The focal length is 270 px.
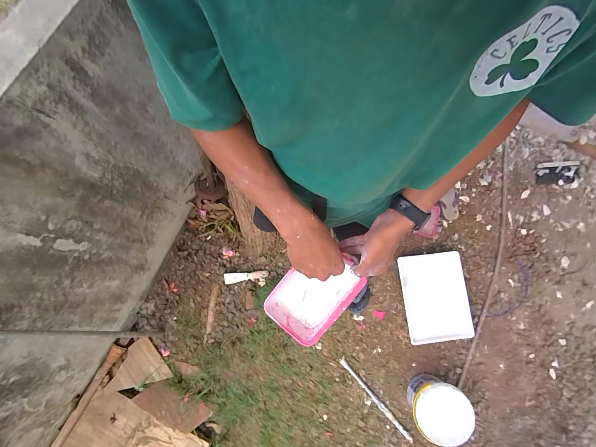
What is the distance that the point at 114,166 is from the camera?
0.848 metres

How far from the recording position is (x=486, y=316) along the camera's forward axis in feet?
4.021

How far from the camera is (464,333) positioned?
1.180 meters

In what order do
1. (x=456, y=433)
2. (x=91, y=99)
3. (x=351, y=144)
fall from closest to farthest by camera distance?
(x=351, y=144) < (x=91, y=99) < (x=456, y=433)

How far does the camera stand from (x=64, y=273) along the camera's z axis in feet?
2.777

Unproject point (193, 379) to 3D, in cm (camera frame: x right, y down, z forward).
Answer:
(-45.2, 67.8, 119.3)

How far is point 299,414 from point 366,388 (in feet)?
1.002

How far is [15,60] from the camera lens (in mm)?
557

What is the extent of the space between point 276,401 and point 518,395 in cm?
105.6

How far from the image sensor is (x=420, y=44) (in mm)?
205

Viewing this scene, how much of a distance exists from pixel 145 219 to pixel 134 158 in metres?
0.281

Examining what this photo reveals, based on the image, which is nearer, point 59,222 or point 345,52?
point 345,52

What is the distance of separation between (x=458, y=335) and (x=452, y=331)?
0.030 meters

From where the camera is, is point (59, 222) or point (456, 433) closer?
point (59, 222)

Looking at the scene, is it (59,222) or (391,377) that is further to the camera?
(391,377)

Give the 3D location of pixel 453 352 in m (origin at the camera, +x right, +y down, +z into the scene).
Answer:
(0.697, 0.575, 1.205)

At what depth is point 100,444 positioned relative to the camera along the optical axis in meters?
1.115

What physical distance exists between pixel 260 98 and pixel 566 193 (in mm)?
1745

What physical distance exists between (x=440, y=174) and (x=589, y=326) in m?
1.541

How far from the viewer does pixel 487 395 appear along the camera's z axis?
1166 millimetres

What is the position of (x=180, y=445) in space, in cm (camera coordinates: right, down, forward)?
(-47.3, 89.4, 110.0)

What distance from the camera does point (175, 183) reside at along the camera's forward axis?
1173 millimetres

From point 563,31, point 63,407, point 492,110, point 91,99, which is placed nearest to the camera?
point 563,31
